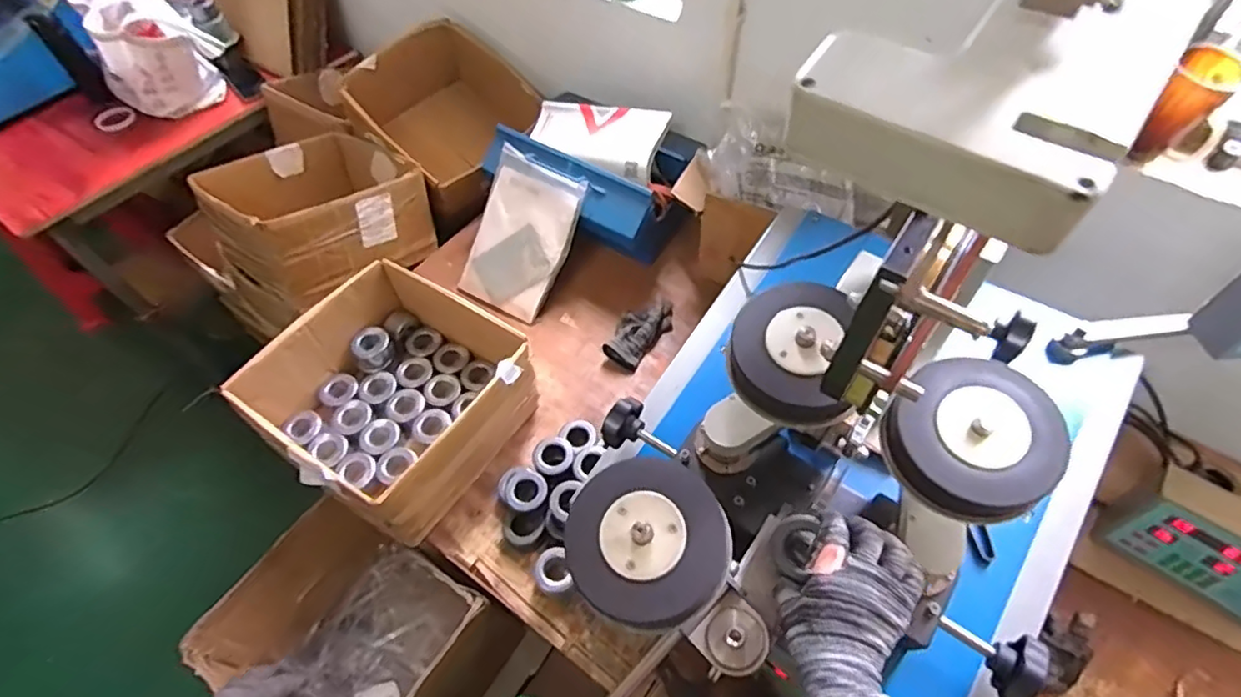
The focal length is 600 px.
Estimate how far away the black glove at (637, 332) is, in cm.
109.9
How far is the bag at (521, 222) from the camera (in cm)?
112.2
